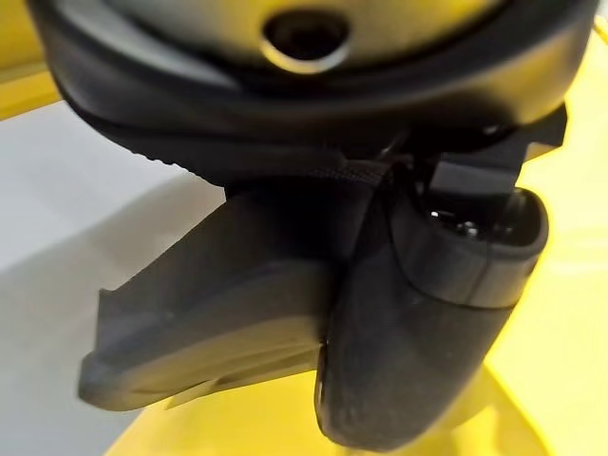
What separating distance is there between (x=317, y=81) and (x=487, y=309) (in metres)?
0.059

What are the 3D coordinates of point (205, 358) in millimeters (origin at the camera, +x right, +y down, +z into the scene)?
(-39, 41, 105)

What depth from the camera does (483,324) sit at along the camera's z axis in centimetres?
6.7

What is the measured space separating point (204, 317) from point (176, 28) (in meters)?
0.074

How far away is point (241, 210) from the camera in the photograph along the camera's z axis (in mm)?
86

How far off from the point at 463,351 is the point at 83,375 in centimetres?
13.8

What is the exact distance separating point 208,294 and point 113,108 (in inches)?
2.07

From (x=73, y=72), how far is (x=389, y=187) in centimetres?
6.4

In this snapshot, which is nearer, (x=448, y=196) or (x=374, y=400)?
(x=448, y=196)

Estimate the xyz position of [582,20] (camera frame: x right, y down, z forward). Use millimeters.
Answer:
(43, -37, 43)

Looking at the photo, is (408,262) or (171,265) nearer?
(408,262)

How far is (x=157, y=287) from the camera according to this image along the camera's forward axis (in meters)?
0.100

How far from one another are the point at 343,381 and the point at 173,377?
68 millimetres

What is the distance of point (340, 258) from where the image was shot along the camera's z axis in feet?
0.260

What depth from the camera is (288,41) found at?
4.4cm

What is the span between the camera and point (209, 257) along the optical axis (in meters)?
0.089

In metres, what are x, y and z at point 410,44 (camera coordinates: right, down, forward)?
(0.015, -0.031, 0.043)

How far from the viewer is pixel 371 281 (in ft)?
0.240

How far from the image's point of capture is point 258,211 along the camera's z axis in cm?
8.3

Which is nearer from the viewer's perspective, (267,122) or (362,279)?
(267,122)

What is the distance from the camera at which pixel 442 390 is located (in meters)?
0.079
